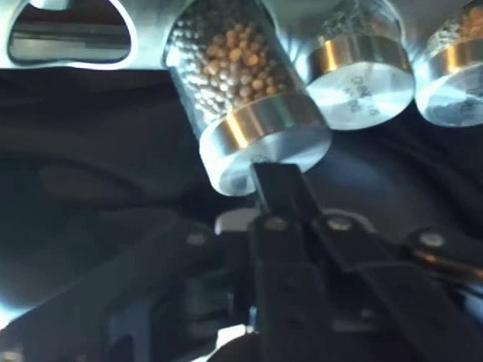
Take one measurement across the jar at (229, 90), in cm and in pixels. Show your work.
Physical span ≈ 3.8 cm
Edge pixels: (184, 109), (291, 66)
Apparent span = √((291 - 184)² + (109 - 66)²) = 115 px
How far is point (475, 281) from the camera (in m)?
0.11
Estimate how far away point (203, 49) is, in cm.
18.8
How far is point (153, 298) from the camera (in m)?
0.10
